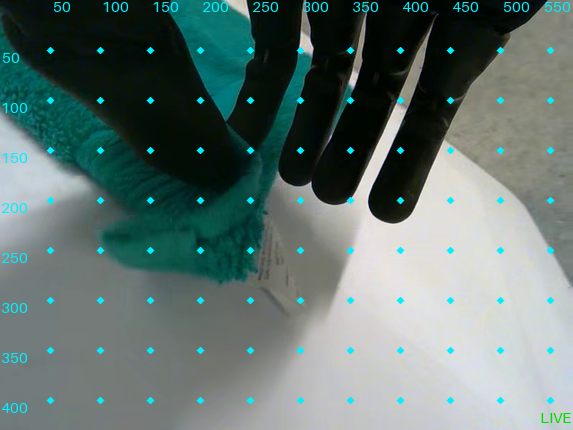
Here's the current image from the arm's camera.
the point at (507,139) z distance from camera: 0.589 m
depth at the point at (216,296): 0.113 m
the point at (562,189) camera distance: 0.591 m
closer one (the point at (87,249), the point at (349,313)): The point at (87,249)
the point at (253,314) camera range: 0.116 m
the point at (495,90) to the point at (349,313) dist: 0.579 m
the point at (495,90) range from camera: 0.566 m
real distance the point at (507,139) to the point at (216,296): 0.638 m
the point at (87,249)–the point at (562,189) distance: 0.723 m
